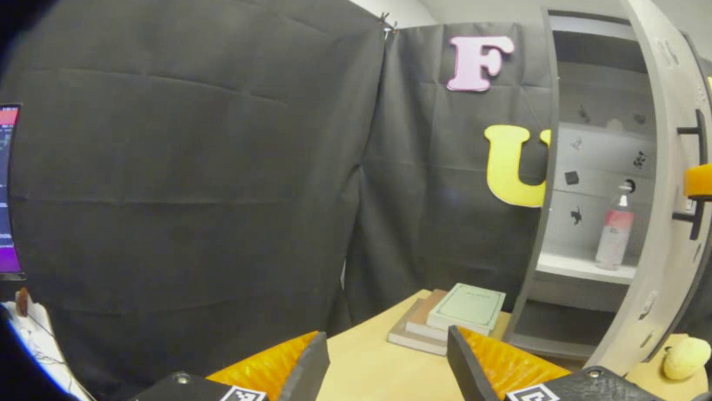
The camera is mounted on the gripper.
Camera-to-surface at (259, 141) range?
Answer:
The surface at (259, 141) sits about 90.2 centimetres away.
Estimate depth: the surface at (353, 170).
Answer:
About 120.0 centimetres.
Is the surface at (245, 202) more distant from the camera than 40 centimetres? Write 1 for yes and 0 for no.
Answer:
1
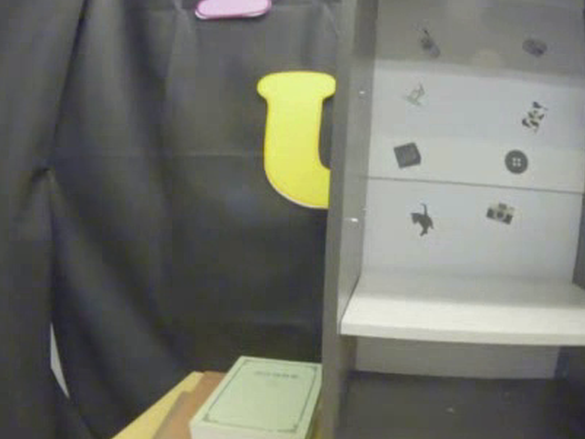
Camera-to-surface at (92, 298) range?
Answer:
The surface at (92, 298) sits about 103.9 centimetres away.
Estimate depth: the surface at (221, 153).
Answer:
About 99.5 centimetres.
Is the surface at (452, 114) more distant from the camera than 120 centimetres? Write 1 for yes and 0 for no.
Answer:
0
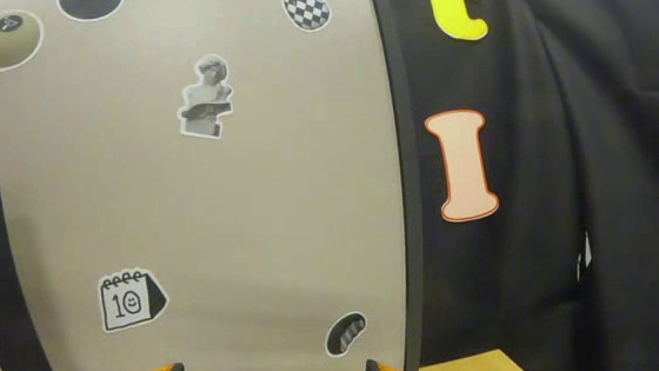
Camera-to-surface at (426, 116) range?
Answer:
The surface at (426, 116) sits about 89.3 centimetres away.
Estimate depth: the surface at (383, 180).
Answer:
About 31.0 centimetres.
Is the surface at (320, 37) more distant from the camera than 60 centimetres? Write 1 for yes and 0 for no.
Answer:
0
